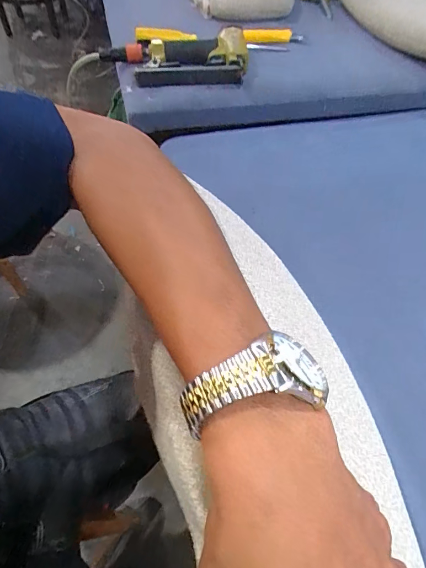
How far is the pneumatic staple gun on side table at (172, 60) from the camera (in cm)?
66.0
